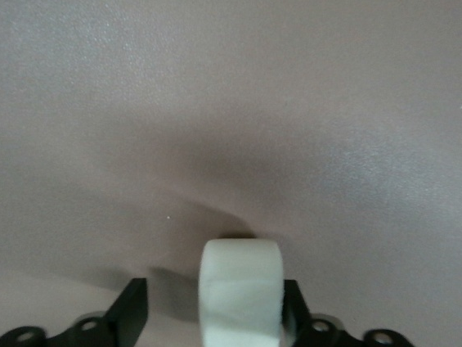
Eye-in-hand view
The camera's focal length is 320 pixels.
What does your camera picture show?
It shows a smooth off-white object between black gripper fingers, against a plain greyish surface.
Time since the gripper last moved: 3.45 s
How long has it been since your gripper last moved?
3.45 s
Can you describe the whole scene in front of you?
A pale, off-white object with rounded corners sits between my two black gripper fingers at the bottom of the view. Behind it is a plain greyish surface with soft shadows and a faint sheen.
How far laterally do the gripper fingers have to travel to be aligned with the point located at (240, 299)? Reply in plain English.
With respect to the gripper tips, the lateral displacement of the point located at (240, 299) is 14 mm to the right.
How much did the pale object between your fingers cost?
I can't tell its price.
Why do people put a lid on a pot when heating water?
A lid traps heat and steam, so the water heats up faster.
